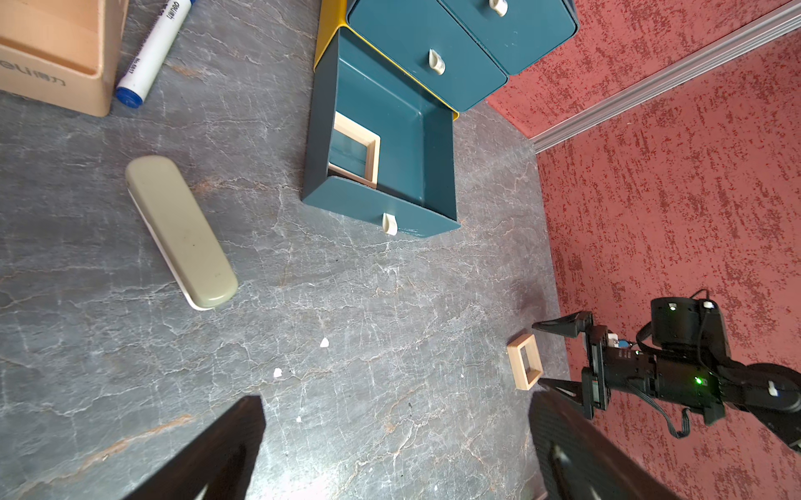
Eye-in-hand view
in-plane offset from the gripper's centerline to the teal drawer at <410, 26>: 1 cm right, 15 cm up
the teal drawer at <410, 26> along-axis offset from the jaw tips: 28 cm
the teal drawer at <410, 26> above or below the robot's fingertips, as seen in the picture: above
